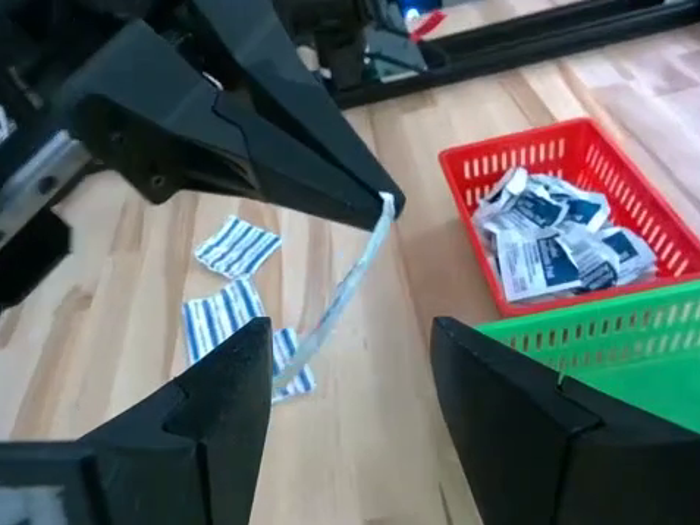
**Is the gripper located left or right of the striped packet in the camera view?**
Right

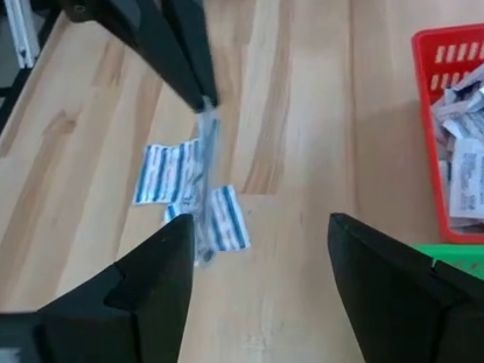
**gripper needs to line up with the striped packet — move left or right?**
Left

